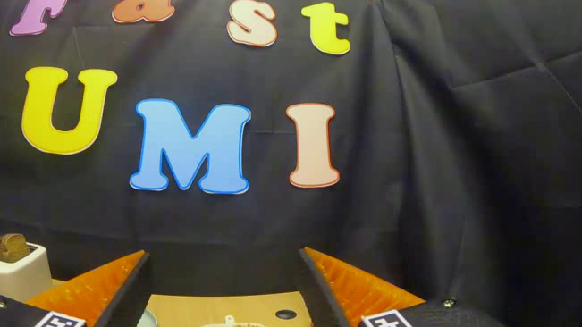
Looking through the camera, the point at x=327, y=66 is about 40.3in away.
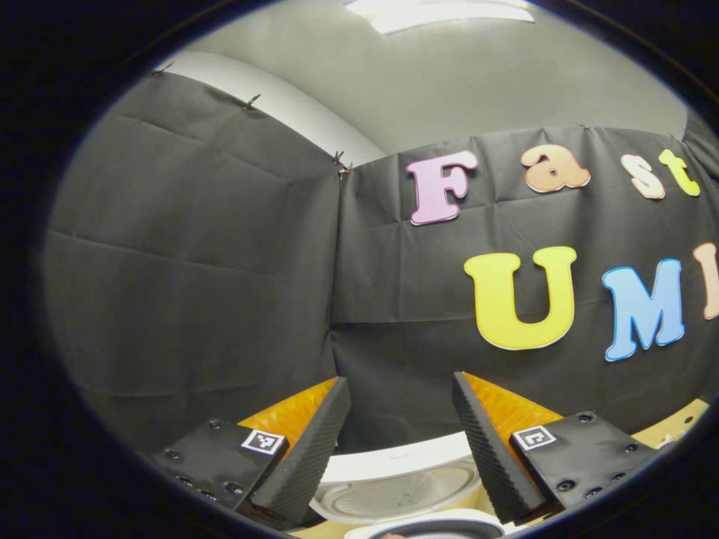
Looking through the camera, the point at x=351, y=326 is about 35.2in away.
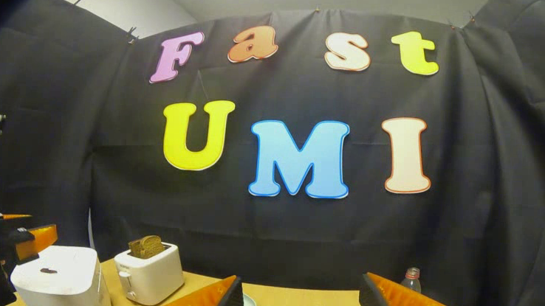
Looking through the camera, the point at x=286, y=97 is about 35.1in away.
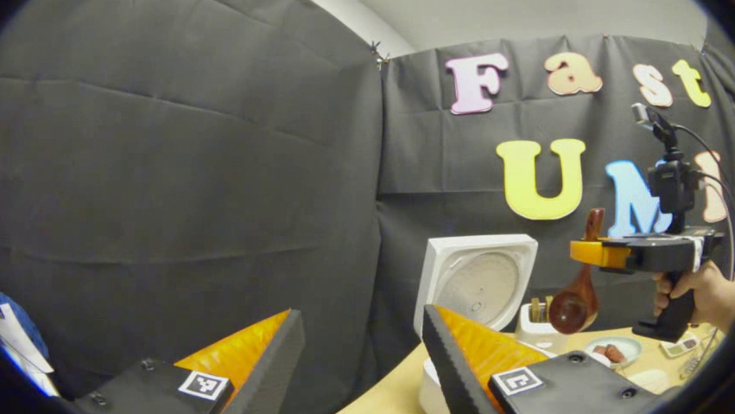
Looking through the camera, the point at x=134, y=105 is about 15.8in away.
